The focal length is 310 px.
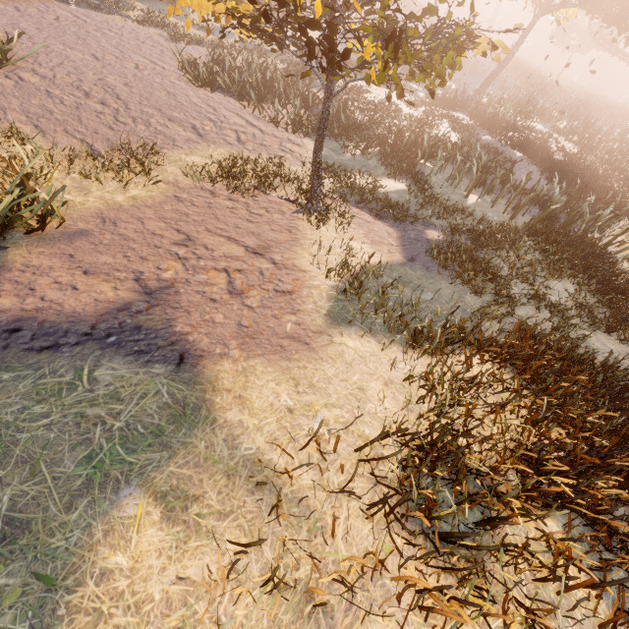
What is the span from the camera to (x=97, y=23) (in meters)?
13.3

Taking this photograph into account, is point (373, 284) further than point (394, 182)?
No

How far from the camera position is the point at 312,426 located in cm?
329

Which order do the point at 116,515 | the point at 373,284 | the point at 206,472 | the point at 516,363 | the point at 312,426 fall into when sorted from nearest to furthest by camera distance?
the point at 116,515
the point at 206,472
the point at 312,426
the point at 516,363
the point at 373,284

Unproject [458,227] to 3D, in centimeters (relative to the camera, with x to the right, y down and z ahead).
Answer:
(392, -237, 857)

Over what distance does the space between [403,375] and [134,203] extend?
609 centimetres

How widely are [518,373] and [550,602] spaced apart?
2.87m

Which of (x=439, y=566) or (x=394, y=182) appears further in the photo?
(x=394, y=182)

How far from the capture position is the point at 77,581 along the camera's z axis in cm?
207

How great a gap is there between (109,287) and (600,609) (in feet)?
20.5

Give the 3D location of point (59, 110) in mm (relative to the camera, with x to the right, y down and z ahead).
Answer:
(-6408, -5124, 7902)

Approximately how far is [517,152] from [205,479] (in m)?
22.5

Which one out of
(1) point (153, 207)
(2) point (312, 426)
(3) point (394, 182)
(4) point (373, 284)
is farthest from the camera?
(3) point (394, 182)

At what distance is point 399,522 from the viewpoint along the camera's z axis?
255 centimetres

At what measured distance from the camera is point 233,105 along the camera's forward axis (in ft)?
36.2

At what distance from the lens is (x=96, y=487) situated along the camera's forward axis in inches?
98.2

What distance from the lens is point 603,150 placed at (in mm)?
23094

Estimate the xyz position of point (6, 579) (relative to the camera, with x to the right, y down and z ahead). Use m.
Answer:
(-1.97, 1.70, 2.01)

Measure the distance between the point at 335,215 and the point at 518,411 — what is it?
550cm

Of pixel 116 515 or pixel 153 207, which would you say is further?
pixel 153 207

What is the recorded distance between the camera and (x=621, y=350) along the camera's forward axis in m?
7.29

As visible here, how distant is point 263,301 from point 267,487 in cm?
266

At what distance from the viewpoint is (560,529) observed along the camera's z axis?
3141 millimetres
